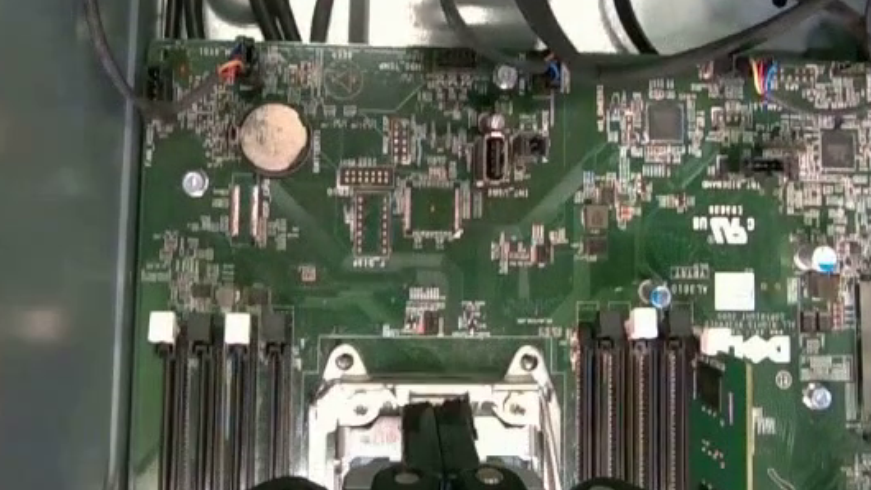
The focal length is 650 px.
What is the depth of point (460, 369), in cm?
20.0
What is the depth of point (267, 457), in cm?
19.2
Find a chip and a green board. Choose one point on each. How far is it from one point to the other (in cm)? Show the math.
Chip: at (668, 112), depth ≈ 20.9 cm
Green board: at (342, 211), depth ≈ 20.1 cm
Offset in the image plane ≈ 10.8 cm
Depth offset = 20.9 - 20.1 = 0.8 cm
Straight-line distance = √(offset in the image plane² + depth offset²) = √(10.8² + 0.8²) = 10.8 cm
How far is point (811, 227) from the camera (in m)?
0.21
